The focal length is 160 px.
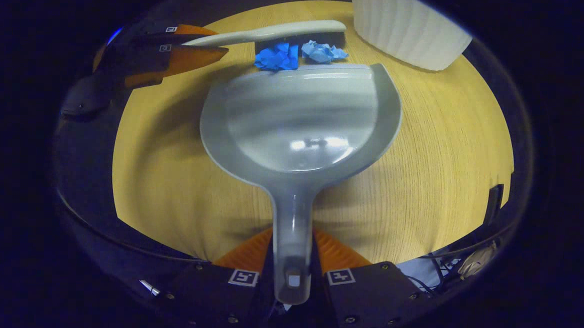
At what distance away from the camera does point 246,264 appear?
80 millimetres

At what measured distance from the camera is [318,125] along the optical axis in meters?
0.15

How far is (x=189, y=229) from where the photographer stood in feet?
0.60

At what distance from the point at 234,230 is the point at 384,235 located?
0.17 meters

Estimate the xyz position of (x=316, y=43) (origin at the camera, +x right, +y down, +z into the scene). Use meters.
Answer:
(0.032, -0.177, 0.149)

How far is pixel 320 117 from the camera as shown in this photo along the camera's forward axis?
0.495 ft

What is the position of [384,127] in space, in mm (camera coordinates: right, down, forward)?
(85, -38, 126)

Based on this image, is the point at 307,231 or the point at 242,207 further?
the point at 242,207

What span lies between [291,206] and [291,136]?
0.251 ft

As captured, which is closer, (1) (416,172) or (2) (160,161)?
(1) (416,172)

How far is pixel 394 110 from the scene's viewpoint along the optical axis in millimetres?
117

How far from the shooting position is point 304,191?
119mm

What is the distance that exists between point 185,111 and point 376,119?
27.0cm

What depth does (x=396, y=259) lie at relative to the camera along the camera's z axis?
0.12 meters

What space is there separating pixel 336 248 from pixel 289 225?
0.135 feet

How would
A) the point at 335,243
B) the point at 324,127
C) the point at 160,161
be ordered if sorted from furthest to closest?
the point at 160,161, the point at 324,127, the point at 335,243

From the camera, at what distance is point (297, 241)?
0.346 feet

